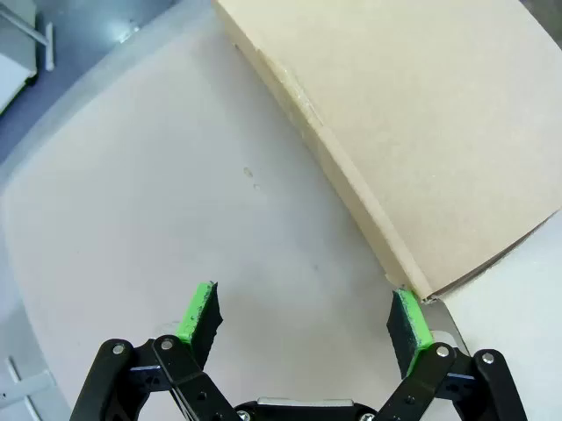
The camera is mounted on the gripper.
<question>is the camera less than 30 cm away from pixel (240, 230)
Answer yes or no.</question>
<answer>yes</answer>
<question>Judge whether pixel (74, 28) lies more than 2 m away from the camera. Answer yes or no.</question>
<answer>no</answer>
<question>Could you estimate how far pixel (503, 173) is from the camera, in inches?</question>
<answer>5 in</answer>
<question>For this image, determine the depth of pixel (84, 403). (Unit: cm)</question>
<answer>7 cm</answer>
